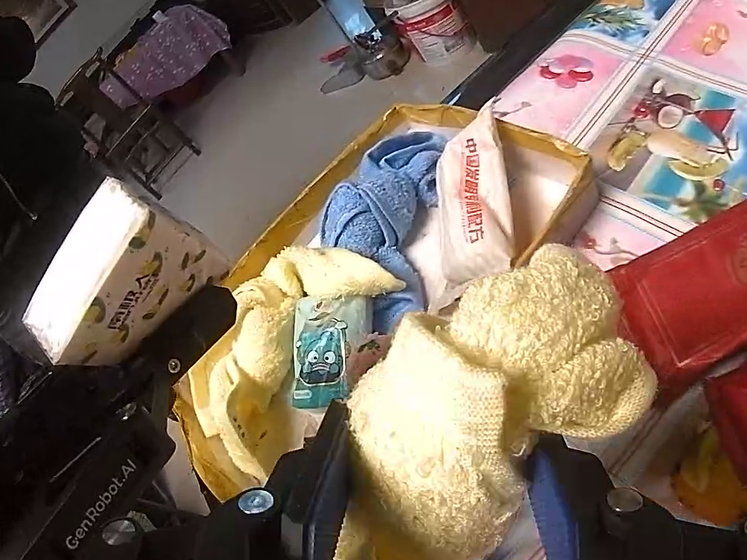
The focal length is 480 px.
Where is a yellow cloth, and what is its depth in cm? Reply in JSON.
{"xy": [445, 416], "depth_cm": 8.5}
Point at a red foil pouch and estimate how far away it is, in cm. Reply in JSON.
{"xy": [712, 293], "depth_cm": 21.0}
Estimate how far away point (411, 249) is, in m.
0.329
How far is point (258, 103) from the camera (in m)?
2.645
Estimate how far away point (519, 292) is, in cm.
9.1
